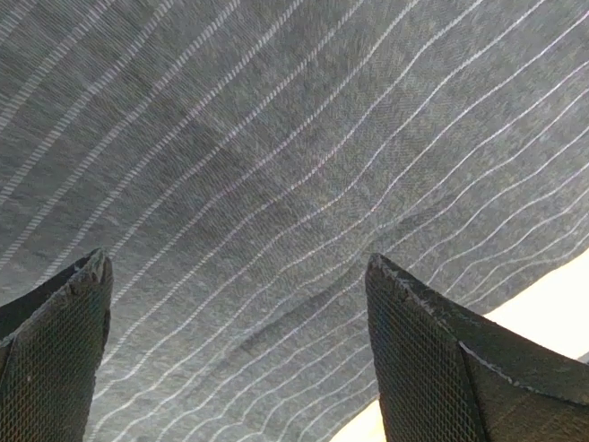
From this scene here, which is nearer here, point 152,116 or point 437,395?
point 437,395

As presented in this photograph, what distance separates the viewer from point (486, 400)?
0.08 meters

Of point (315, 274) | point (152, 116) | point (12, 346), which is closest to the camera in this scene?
point (12, 346)

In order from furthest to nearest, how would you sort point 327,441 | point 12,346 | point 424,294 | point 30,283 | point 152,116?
point 327,441
point 30,283
point 152,116
point 424,294
point 12,346

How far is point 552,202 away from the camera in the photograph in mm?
219

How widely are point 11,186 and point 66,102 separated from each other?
30 mm

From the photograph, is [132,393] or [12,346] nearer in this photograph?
[12,346]

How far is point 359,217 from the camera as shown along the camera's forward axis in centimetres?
19.5

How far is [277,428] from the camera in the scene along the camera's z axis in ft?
0.87

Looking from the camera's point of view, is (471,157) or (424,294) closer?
(424,294)

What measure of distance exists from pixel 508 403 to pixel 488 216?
0.490 ft

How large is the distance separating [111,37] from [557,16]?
122mm

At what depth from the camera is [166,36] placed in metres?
0.14

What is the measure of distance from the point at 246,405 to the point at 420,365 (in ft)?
0.52

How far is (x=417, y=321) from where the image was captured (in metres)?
0.11

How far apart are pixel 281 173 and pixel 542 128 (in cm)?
8.8

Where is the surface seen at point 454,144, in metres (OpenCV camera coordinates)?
(0.049, -0.024, 0.186)

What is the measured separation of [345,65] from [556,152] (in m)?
0.09

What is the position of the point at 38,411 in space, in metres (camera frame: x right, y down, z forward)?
(-0.042, 0.031, 0.093)

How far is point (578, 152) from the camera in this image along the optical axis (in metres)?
0.21

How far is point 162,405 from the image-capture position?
23.3 cm

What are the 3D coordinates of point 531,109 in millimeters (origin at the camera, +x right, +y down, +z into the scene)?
(73, -35, 187)

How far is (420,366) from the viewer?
4.15 inches
